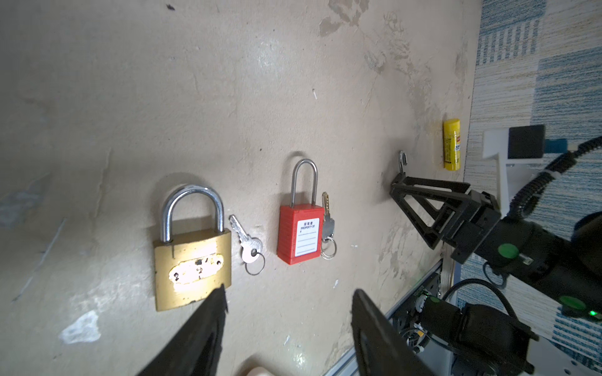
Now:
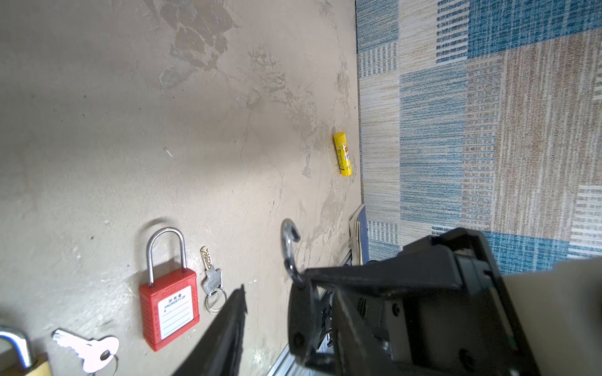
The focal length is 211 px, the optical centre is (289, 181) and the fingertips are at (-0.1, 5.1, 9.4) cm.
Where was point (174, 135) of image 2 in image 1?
[320, 80]
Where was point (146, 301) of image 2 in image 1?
[287, 217]
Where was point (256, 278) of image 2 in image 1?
[357, 243]
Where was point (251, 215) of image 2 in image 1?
[363, 178]
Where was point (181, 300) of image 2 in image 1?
[311, 228]
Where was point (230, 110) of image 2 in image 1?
[362, 69]
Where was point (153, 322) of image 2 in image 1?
[292, 237]
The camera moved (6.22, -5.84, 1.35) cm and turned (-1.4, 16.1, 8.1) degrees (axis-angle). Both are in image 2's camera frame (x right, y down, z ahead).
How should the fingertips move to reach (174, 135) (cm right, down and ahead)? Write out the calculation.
Same point in image 1: (320, 80)
Lens distortion: small
Without the rotation = (320, 80) rotated by (1.4, -16.1, -8.1) degrees = (245, 74)
Parallax in x = 245 - 174 = 71 px
Pixels from centre = 245 - 289 = -44 px
Depth = (focal length · move right - pixels from centre · move ahead) / parallax = (211 · 6.22 - (-44) · 1.35) / 71 = (1312.42 - (-59.4)) / 71 = 1371.82 / 71 = 19.3 cm
Right of the camera ≈ -10.5 cm
Down from the camera ≈ -3.9 cm
From the fingertips = (right, down, depth) - fingertips = (-10.5, -3.9, 19.3) - (-0.1, 5.1, 9.4) = (-10.4, -9.0, 9.9) cm
Between the fingers? no
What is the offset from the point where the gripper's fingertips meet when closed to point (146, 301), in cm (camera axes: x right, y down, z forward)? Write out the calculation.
Same point in image 1: (287, 217)
Lens distortion: small
Without the rotation = (287, 217) rotated by (1.4, -16.1, -8.1) degrees = (231, 217)
Parallax in x = 231 - 146 = 85 px
Pixels from centre = 231 - 289 = -58 px
Depth = (focal length · move right - pixels from centre · move ahead) / parallax = (211 · 6.22 - (-58) · 1.35) / 85 = (1312.42 - (-78.3)) / 85 = 1390.72 / 85 = 16.4 cm
Right of the camera ≈ -11.1 cm
Down from the camera ≈ 8.7 cm
From the fingertips = (right, down, depth) - fingertips = (-11.1, 8.7, 16.4) - (-0.1, 5.1, 9.4) = (-11.0, 3.6, 7.0) cm
Between the fingers? no
